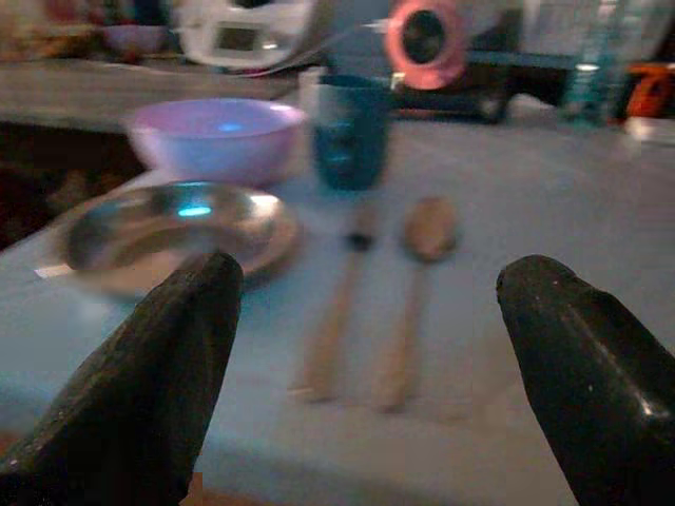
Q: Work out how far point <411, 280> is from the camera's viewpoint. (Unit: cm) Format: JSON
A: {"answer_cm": 26.1}
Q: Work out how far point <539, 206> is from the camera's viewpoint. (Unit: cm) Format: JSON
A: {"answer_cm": 37.0}
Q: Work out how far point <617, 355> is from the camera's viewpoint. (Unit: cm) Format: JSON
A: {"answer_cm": 6.3}
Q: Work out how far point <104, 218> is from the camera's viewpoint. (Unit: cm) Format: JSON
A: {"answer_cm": 27.7}
